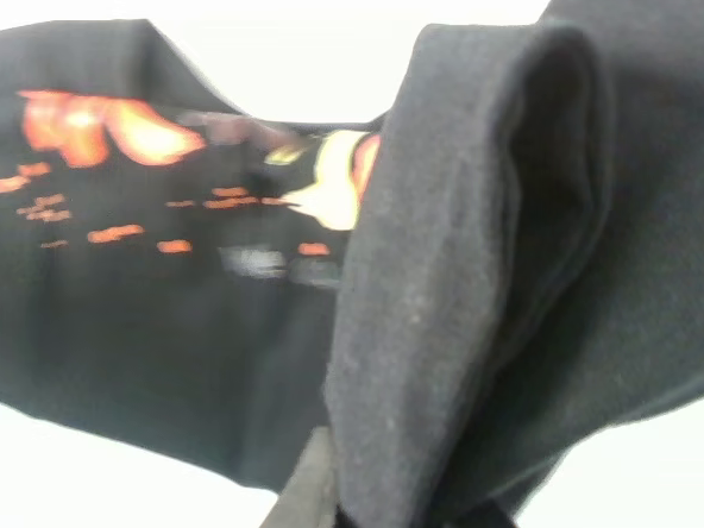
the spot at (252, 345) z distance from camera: 26.0cm
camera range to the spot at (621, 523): 24.8cm
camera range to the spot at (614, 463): 24.9cm
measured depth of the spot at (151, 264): 26.8cm
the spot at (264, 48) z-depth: 28.5cm
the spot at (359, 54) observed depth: 27.4cm
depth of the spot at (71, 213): 27.8cm
